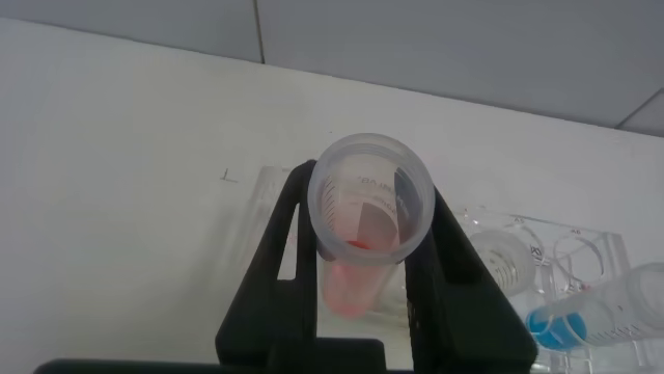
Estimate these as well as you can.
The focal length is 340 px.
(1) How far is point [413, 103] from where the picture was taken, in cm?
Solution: Maybe 36.3 cm.
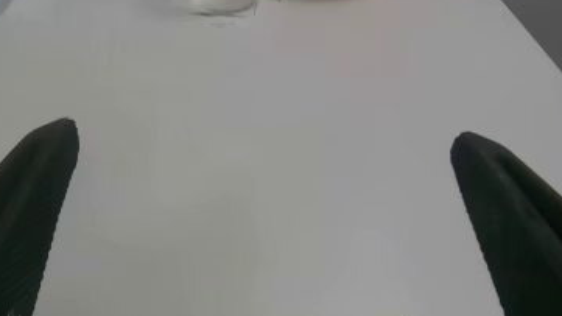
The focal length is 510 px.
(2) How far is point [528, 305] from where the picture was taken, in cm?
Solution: Maybe 9.2 cm.
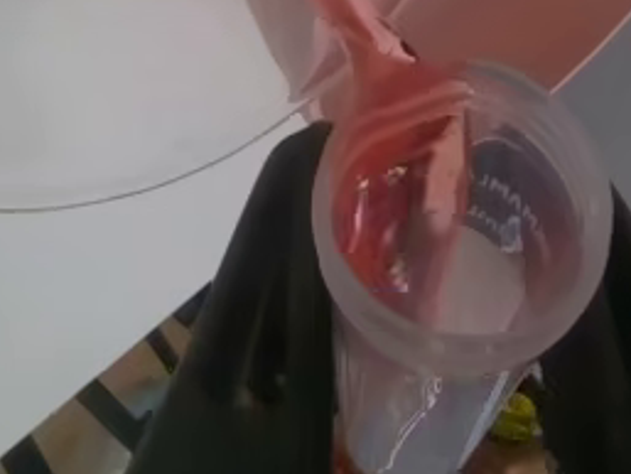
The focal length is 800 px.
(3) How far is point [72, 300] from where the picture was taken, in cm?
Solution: Maybe 31.2 cm.
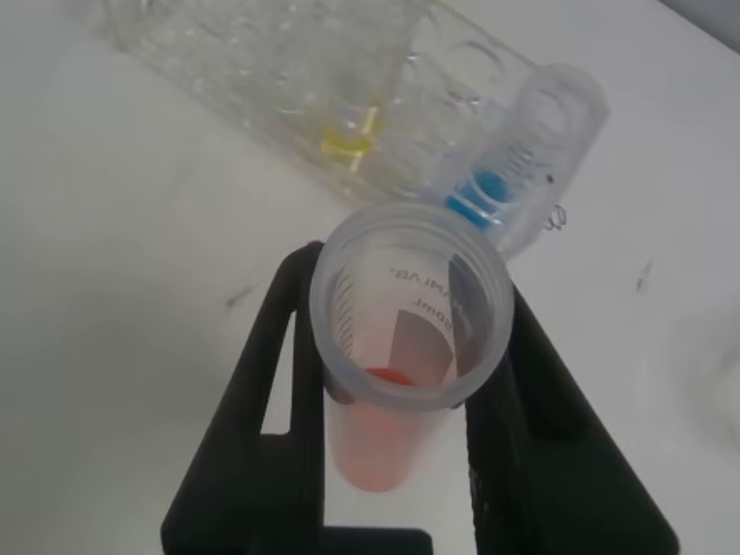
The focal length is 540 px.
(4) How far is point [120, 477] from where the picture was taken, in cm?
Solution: Maybe 23.9 cm.
